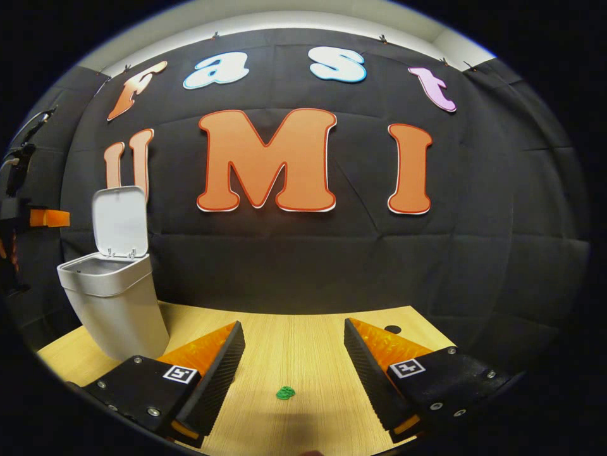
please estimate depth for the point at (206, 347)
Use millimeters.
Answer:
92 millimeters.
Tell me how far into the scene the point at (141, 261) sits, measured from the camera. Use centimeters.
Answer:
36.1 centimeters.
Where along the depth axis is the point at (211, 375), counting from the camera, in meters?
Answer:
0.064 meters.
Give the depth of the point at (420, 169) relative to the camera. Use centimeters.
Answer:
55.4 centimeters.
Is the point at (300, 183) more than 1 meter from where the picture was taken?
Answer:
No.
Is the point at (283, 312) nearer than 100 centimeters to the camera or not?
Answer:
Yes.
